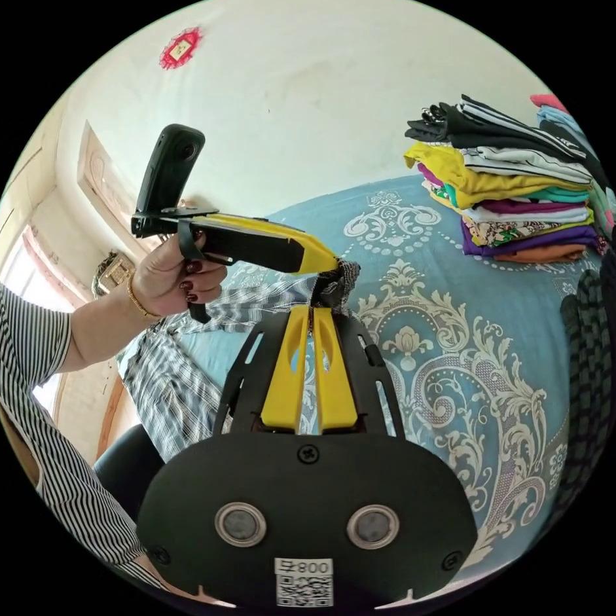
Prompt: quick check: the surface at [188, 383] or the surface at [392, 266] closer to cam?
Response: surface at [392, 266]

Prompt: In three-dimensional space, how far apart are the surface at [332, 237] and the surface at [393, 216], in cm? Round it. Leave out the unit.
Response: 17

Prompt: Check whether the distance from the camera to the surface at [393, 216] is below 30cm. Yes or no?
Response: no

